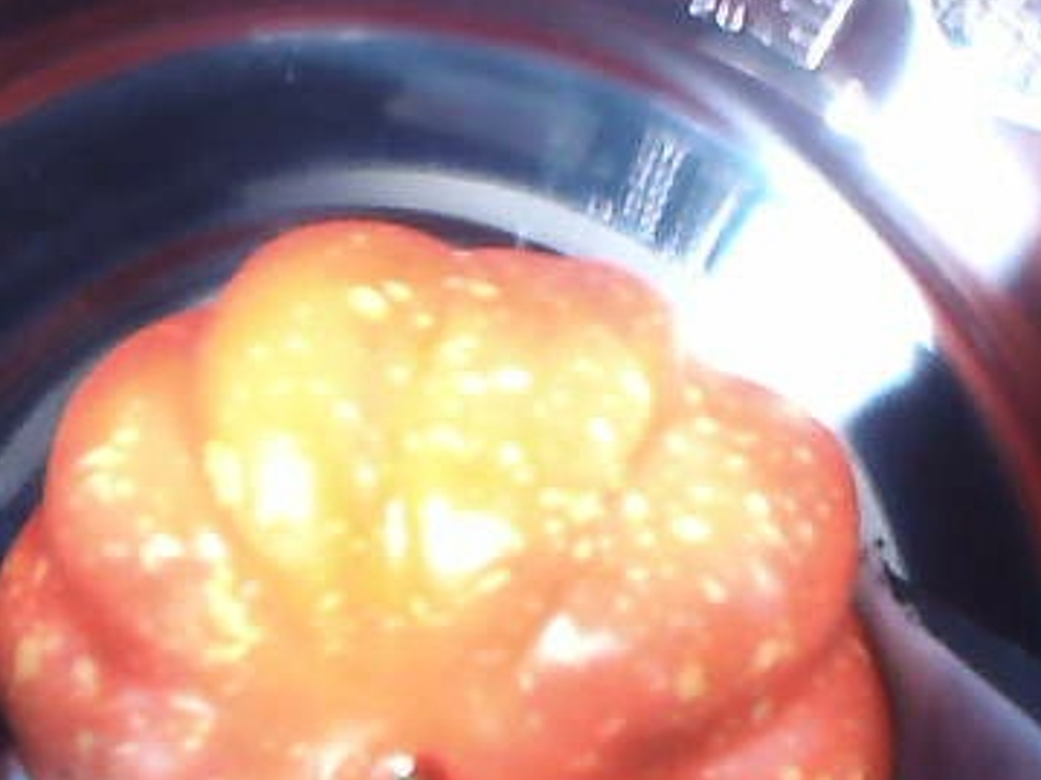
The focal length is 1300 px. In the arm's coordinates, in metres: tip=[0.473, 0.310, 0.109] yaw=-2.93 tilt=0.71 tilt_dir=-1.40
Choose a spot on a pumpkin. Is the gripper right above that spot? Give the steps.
Pumpkin: pixel (436, 636)
Spot straight below the gripper: (439, 596)
Gap right in the picture ≈ -0.002 m
Gap up in the picture ≈ -0.009 m
Picture right, in the arm's axes = (cos(yaw), sin(yaw)) = (cos(-2.93), sin(-2.93)) = (-0.978, -0.210)
Picture up, in the arm's axes = (-sin(yaw), cos(yaw)) = (0.210, -0.978)
Move = gap right × picture right + gap up × picture up = -0.002 × (-0.978, -0.210) + (-0.009) × (0.210, -0.978) = (0.000, 0.009) m
Target = tip + move = (0.473, 0.310) + (0.000, 0.009) = (0.473, 0.319) m
Length of the move = √(0.000² + 0.009²) = 0.009 m
Lined up (within 0.02 m)? 0.009 < 0.02, so yes
